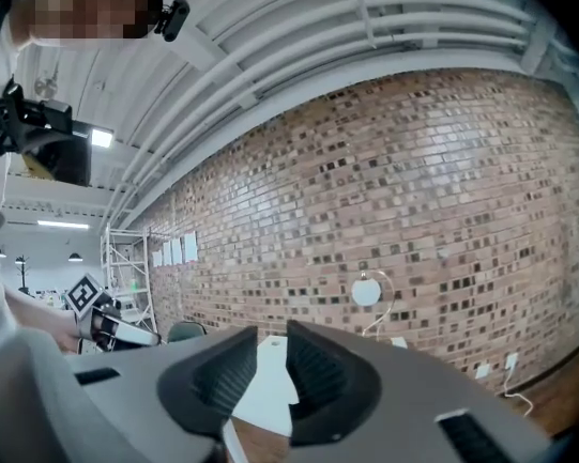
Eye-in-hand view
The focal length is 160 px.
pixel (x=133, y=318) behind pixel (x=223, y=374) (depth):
1.5 metres
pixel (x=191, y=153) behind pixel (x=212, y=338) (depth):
1.6 metres
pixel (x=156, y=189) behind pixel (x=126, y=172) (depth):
0.5 metres
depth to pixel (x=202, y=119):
1.4 metres
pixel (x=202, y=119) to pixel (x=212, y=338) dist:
2.1 metres
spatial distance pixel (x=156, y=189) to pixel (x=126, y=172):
0.6 metres
